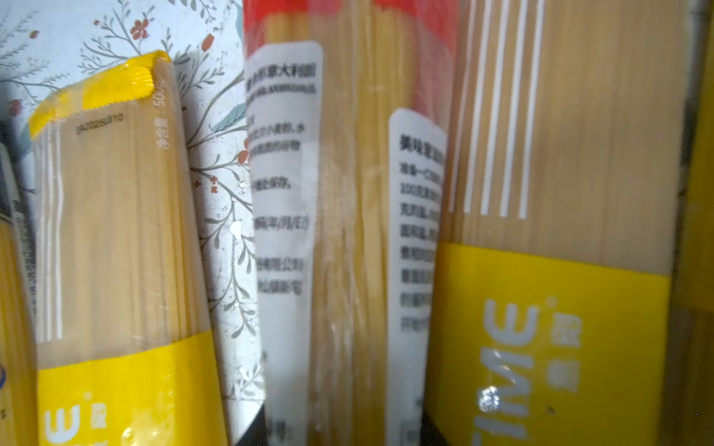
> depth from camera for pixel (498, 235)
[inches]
3.3 in
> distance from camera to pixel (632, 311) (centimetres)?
8.1 cm
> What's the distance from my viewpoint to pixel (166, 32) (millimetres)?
148 mm
